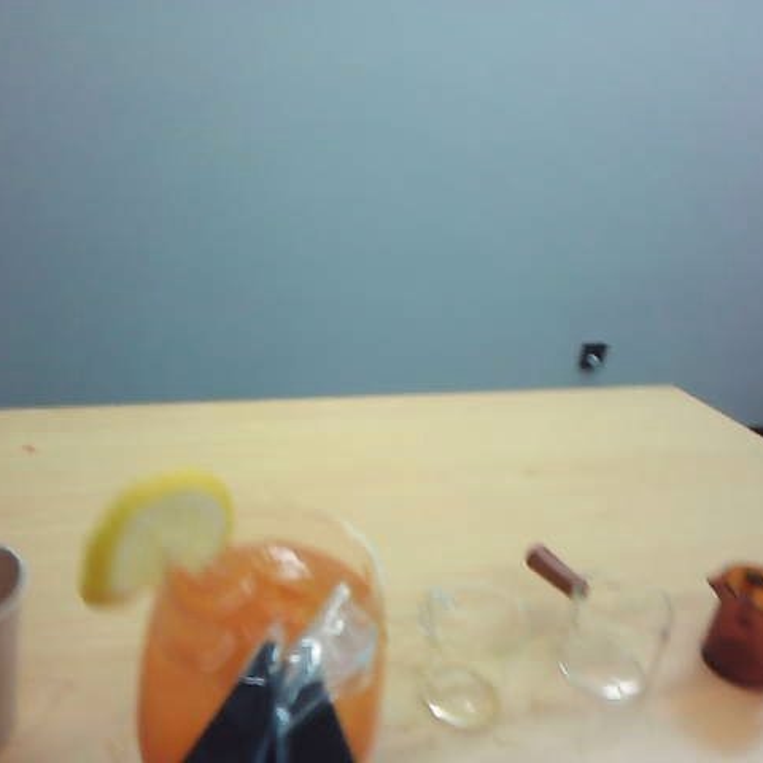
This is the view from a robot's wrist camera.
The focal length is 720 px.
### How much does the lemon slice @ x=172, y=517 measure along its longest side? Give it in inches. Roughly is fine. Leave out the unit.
2

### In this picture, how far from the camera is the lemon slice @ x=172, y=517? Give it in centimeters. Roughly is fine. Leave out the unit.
21

